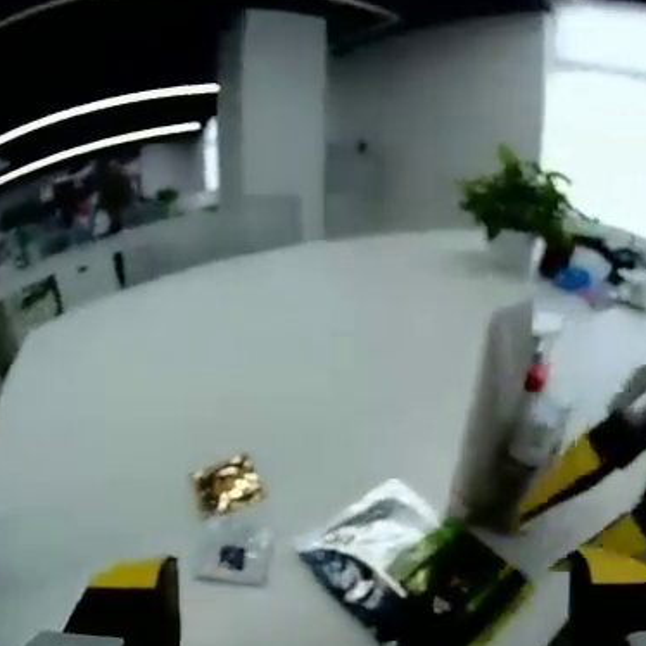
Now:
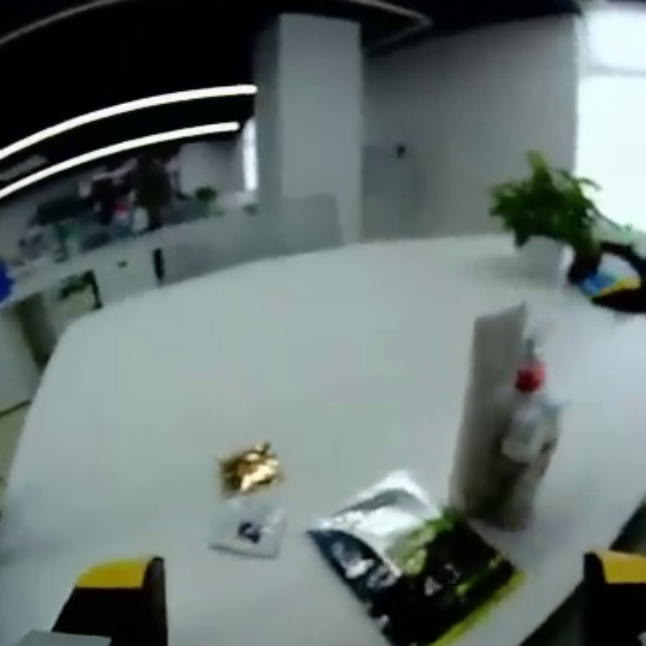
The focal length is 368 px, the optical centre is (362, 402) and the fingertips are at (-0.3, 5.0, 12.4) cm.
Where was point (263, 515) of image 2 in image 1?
[245, 537]
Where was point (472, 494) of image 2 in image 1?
[475, 501]
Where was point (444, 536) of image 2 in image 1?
[447, 548]
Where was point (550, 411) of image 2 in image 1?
[560, 413]
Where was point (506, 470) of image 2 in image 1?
[513, 474]
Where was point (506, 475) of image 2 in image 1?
[512, 479]
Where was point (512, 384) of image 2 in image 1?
[521, 384]
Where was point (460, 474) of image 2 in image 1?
[462, 479]
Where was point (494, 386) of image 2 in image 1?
[503, 386]
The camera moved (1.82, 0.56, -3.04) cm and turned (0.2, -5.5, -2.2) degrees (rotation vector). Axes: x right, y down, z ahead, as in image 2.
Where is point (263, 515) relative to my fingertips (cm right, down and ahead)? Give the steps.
Same point in image 1: (245, 537)
Lens distortion: too large to triangulate
Depth by eye ≈ 31.5 cm
Right of the camera ≈ -9.1 cm
Down from the camera ≈ 10.3 cm
From the fingertips = (right, down, depth) − fingertips = (-9.1, 10.3, 31.5) − (-0.3, 5.0, 12.4) = (-8.8, 5.3, 19.1) cm
If I closed now, would that point be between the fingertips? no
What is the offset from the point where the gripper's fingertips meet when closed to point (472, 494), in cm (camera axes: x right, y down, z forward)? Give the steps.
Same point in image 1: (475, 501)
Lens distortion: small
Without the rotation = (475, 501) rotated by (-0.2, 5.5, 2.2) degrees = (511, 511)
Shift in x = 511 − 472 = 39 px
Pixels from centre = 511 − 362 = 149 px
Depth = (focal length × move right − pixels from centre × move ahead) / shift = (368 × 1.82 − 149 × (-3.04)) / 39 = (669.76 − (-452.96)) / 39 = 1122.72 / 39 = 28.8 cm
Right of the camera ≈ 9.0 cm
Down from the camera ≈ 7.6 cm
From the fingertips = (right, down, depth) − fingertips = (9.0, 7.6, 28.8) − (-0.3, 5.0, 12.4) = (9.3, 2.6, 16.4) cm
If I closed now, would that point be between the fingertips? no
